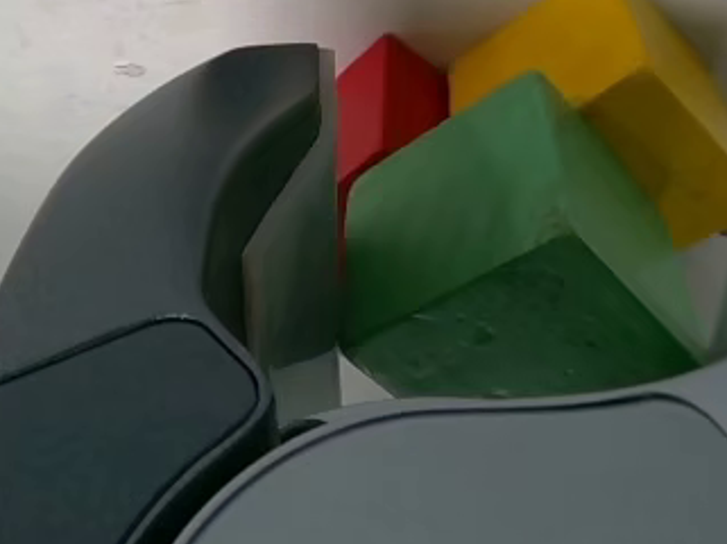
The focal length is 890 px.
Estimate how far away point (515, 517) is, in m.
0.06
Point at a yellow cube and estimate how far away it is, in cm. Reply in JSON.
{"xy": [605, 46], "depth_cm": 14.5}
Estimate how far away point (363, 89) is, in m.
0.17
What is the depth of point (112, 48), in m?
0.19
